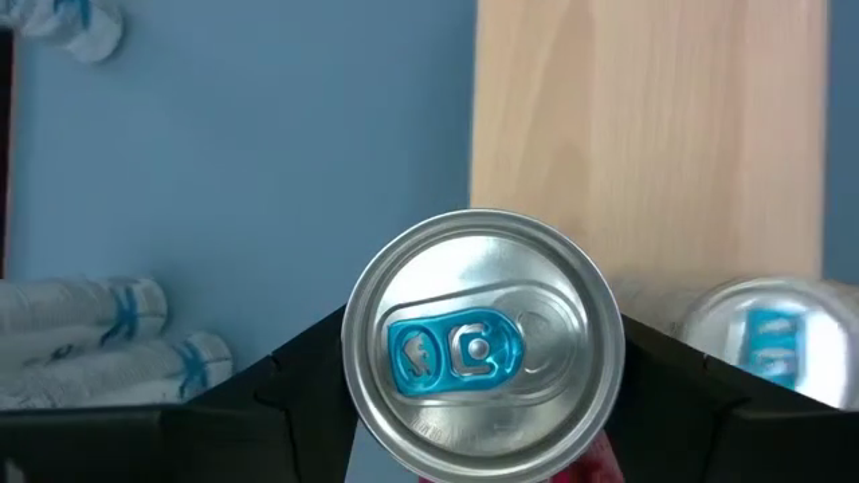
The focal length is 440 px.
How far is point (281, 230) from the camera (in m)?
0.341
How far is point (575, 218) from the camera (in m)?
0.261
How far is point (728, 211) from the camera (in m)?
0.247
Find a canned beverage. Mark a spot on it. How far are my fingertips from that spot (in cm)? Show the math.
Where the fingertips would meet: pixel (473, 320), depth ≈ 11.0 cm
Canned beverage: pixel (485, 329), depth ≈ 7.9 cm
Ahead = object depth - fingertip depth = 7.9 - 11.0 = -3.1 cm
Right of the fingertips ≈ -0.1 cm
Down from the fingertips ≈ -0.4 cm
Straight-line distance = √(ahead² + right² + down²) = √((-3.1)² + (-0.1)² + (-0.4)²) = 3.1 cm
